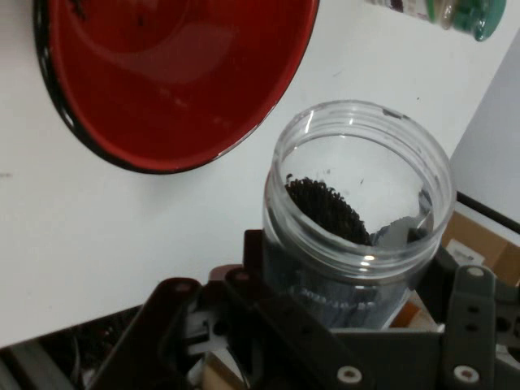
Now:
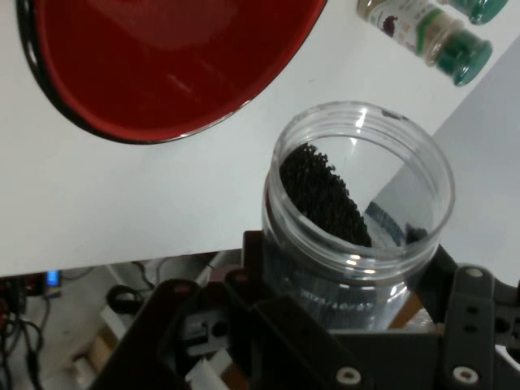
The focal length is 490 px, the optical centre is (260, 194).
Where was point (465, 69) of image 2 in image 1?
[482, 23]
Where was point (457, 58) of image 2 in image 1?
[471, 15]
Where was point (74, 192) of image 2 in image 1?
[139, 231]
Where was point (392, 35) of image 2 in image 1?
[401, 10]
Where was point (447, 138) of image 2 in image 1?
[503, 94]
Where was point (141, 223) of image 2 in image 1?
[207, 246]
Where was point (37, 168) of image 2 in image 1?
[102, 216]
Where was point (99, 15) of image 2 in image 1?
[119, 69]
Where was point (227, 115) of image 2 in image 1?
[253, 128]
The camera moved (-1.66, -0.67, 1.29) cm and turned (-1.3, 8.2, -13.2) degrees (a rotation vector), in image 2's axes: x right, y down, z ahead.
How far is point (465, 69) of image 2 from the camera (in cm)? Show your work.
Same point in image 1: (482, 23)
Lens distortion: small
With the camera's turn undone = (482, 23) rotated by (1.3, -8.2, 13.2) degrees = (436, 65)
Parallax in x = 436 - 465 = -29 px
Pixels from centre = 436 - 260 = 176 px
Depth = (focal length * move right - pixels from centre * move ahead) / parallax = (490 * (-1.66) - 176 * 1.29) / (-29) = (-813.4 - 227.04) / (-29) = -1040.44 / (-29) = 35.9 cm
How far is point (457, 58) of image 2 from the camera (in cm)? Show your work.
Same point in image 1: (471, 15)
Lens distortion: small
With the camera's turn undone = (471, 15) rotated by (1.3, -8.2, 13.2) degrees = (428, 55)
Parallax in x = 428 - 457 = -29 px
Pixels from centre = 428 - 260 = 168 px
Depth = (focal length * move right - pixels from centre * move ahead) / parallax = (490 * (-1.66) - 168 * 1.29) / (-29) = (-813.4 - 216.72) / (-29) = -1030.12 / (-29) = 35.5 cm
